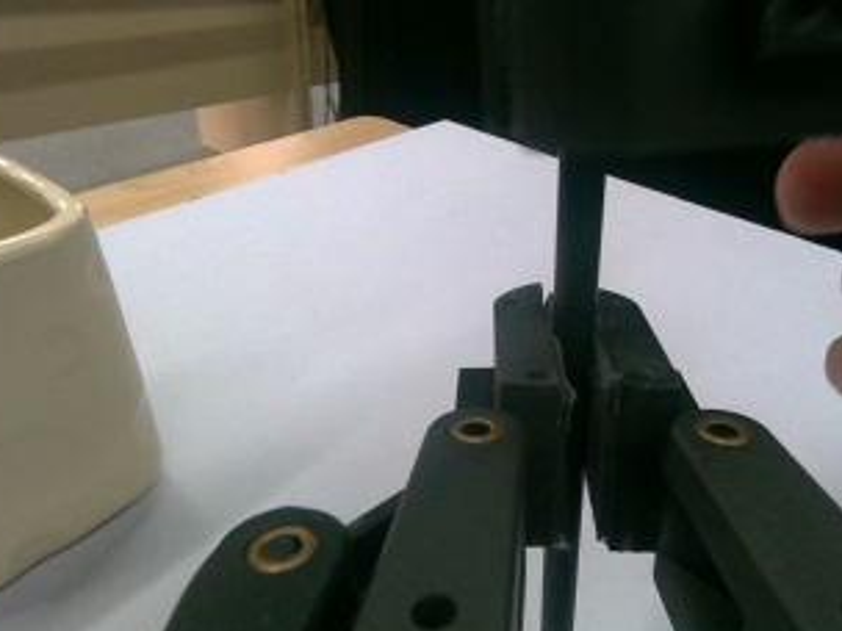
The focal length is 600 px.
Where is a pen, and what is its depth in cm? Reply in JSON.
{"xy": [577, 261], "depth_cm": 8.7}
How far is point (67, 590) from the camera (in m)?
0.189
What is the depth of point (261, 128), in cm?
183.4
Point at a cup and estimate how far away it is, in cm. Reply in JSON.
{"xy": [9, 386], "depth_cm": 15.5}
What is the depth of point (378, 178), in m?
0.459
